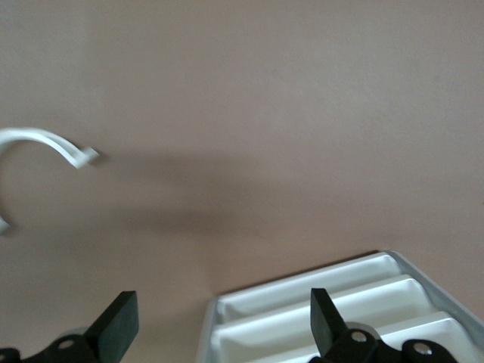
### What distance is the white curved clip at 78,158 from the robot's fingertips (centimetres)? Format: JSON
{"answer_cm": 30.9}

